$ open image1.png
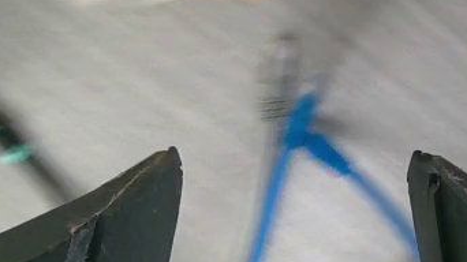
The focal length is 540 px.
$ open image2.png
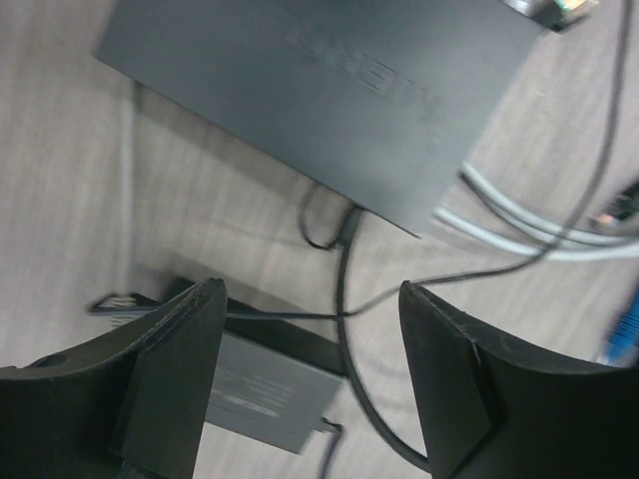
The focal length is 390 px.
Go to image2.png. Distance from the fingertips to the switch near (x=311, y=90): 3.3 inches.
